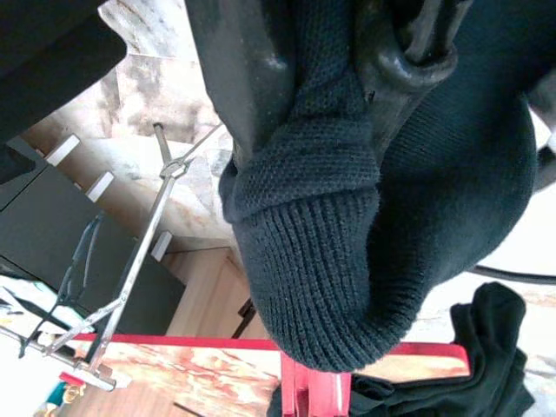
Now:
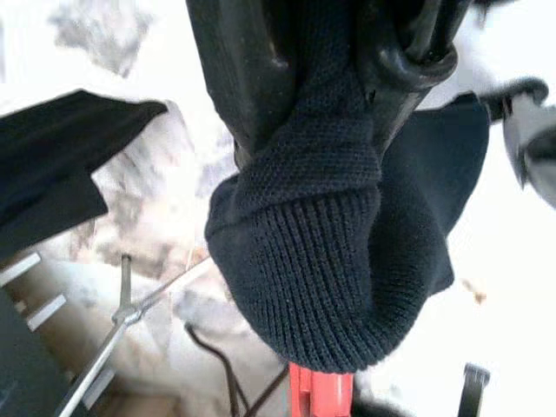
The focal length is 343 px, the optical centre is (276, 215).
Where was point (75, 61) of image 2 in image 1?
out of view
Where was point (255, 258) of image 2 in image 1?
on the gripper
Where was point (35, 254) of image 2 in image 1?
[72, 136]
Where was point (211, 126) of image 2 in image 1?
out of view
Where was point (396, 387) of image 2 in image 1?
hidden
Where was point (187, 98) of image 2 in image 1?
out of view
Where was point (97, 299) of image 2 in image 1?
[140, 171]
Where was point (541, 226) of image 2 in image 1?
out of view
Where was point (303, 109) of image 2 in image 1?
on the gripper
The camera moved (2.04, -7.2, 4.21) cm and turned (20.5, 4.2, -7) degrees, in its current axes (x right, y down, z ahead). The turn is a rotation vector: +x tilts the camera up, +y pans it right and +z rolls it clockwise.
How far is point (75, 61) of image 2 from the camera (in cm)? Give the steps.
Match in image 1: out of view, so can't triangulate
Depth ≈ 84.9 cm
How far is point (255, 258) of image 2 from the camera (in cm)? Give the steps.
Match in image 1: it moves with the camera, so can't triangulate
Depth ≈ 6.4 cm
